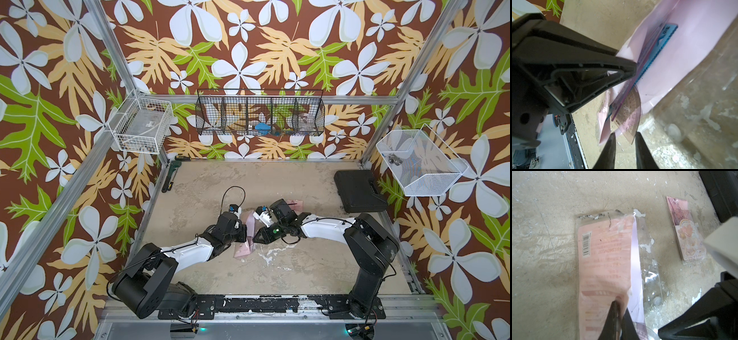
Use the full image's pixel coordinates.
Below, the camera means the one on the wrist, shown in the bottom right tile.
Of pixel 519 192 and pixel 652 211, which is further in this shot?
pixel 652 211

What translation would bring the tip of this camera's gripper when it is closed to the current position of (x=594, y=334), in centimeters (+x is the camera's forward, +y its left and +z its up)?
(0.2, 2.6, -2.7)

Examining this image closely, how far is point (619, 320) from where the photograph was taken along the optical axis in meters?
0.074

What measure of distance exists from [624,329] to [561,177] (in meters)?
0.202

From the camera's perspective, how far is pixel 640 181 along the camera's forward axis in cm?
22.3

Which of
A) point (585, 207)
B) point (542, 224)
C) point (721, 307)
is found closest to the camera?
point (721, 307)

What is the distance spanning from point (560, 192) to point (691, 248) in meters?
0.287

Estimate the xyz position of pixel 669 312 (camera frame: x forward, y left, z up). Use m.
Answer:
(0.178, -0.081, -0.097)

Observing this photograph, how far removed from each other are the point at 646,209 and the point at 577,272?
0.183 m

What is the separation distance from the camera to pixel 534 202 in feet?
0.381

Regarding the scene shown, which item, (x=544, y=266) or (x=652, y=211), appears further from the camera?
(x=652, y=211)

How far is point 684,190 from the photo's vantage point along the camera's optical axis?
1.029ft

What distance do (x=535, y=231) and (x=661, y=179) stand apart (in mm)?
312

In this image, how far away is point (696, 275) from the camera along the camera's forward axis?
0.240 meters

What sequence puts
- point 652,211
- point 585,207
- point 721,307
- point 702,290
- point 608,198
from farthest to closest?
point 702,290, point 652,211, point 608,198, point 585,207, point 721,307

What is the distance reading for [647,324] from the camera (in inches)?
5.99

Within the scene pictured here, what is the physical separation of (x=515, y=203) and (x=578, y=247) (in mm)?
90

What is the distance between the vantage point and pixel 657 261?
0.192 meters

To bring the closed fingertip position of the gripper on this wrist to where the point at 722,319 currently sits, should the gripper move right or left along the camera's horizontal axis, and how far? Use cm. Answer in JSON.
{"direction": "right", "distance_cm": 10.1}

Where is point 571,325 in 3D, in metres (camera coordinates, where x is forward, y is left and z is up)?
(0.108, 0.063, -0.077)

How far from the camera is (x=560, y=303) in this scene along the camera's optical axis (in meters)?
0.107

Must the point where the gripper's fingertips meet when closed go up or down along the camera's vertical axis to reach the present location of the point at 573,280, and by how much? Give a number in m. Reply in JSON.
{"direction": "up", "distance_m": 0.019}

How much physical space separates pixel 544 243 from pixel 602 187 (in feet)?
0.438

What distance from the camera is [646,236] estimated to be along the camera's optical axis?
19.3 centimetres

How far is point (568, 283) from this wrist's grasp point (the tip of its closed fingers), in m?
0.070

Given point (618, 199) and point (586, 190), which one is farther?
point (618, 199)

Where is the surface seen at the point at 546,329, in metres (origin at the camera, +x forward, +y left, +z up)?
(0.097, 0.084, -0.074)
